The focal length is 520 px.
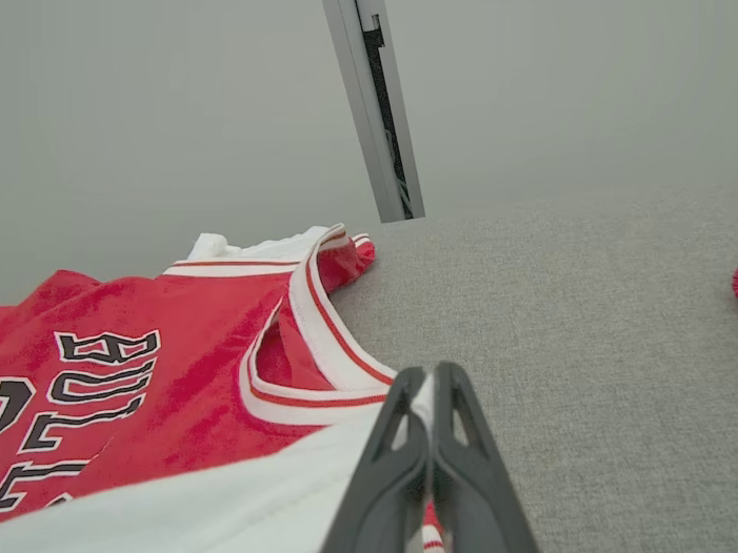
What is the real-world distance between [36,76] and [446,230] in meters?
0.56

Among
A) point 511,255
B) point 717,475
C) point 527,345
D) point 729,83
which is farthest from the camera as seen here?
point 729,83

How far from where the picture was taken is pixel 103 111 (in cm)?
66.8

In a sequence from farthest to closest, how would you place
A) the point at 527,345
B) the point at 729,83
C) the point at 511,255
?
1. the point at 729,83
2. the point at 511,255
3. the point at 527,345

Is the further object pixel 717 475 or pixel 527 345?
pixel 527 345

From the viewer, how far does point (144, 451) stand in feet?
0.75

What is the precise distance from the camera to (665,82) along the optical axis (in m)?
0.57

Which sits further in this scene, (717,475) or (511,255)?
(511,255)

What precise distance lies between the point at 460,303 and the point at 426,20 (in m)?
0.41

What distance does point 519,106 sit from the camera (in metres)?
0.61

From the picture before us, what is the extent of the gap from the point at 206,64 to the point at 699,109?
582 mm

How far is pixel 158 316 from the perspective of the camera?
1.079 ft

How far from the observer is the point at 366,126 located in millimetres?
654

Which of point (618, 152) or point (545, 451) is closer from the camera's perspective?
point (545, 451)

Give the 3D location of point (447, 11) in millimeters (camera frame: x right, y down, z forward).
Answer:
(86, -291, 565)

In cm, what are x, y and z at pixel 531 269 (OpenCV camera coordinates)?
(10.0, -0.4, 31.0)

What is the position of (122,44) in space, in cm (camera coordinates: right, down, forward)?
(-28.2, -26.6, 62.2)

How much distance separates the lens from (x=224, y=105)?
655 mm

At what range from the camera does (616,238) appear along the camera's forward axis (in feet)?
1.06

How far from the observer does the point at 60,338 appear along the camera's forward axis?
319 mm

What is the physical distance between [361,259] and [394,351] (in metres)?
0.10

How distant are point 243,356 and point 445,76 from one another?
0.47 meters

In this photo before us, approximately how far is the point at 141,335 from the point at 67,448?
0.08 meters
